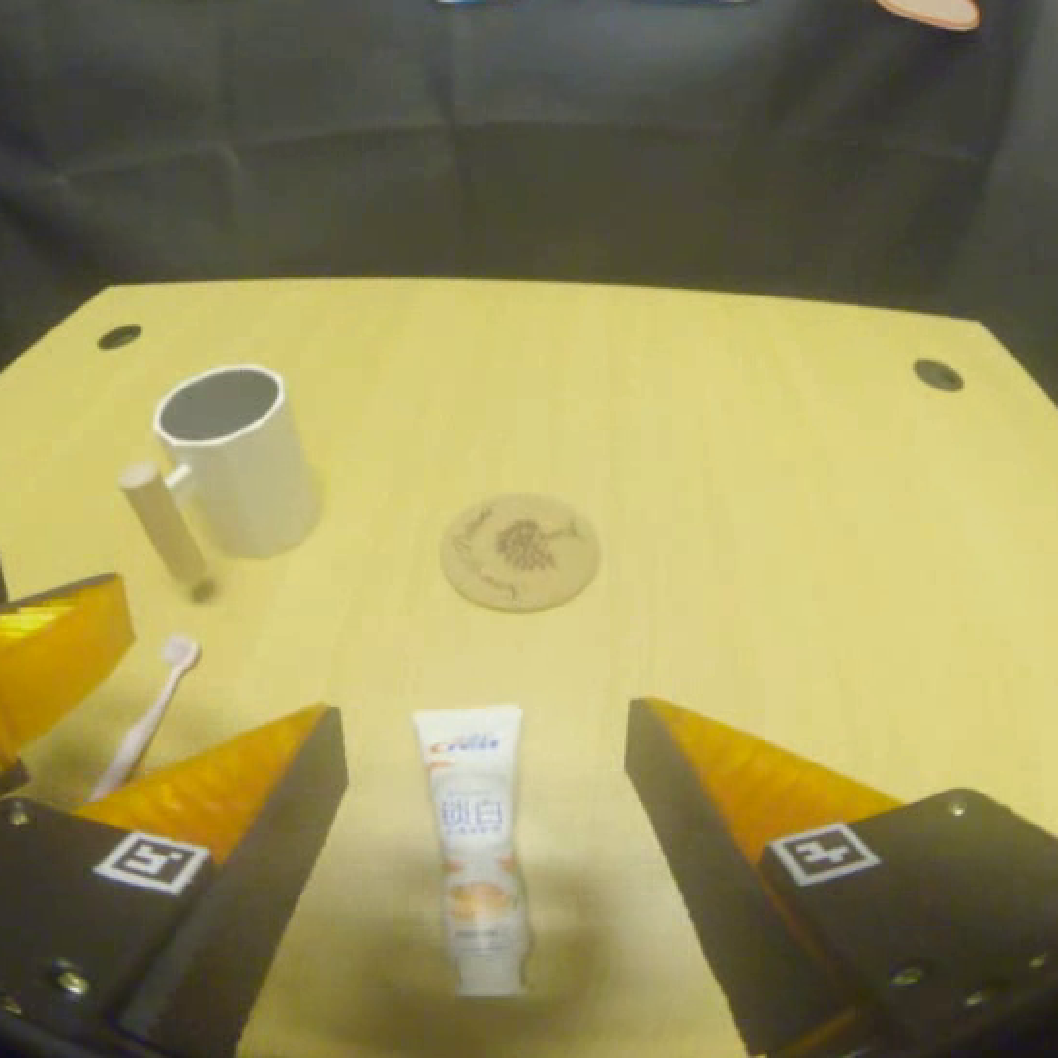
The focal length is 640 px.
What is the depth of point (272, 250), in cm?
79.1
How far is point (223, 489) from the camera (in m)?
0.310
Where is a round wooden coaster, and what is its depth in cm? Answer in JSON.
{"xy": [516, 543], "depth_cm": 35.9}
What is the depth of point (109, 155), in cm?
71.1
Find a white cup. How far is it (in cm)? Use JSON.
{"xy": [241, 460], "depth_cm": 30.2}
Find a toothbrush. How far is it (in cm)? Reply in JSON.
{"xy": [181, 653], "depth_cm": 29.4}
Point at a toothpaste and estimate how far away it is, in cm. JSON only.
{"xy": [464, 737], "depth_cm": 25.6}
